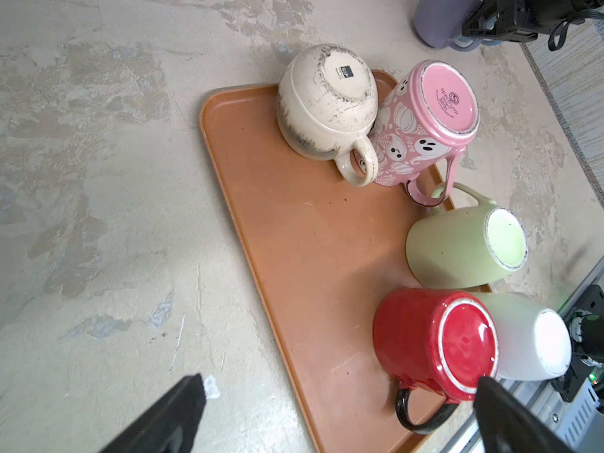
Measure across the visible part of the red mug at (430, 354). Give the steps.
True size ≈ 11.0 cm
Endpoints: (385, 370), (495, 333)
Size in pixels = √((495 - 385)² + (370 - 333)²) = 116 px
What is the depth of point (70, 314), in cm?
21.4
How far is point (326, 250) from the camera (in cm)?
30.7
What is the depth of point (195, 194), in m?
0.271
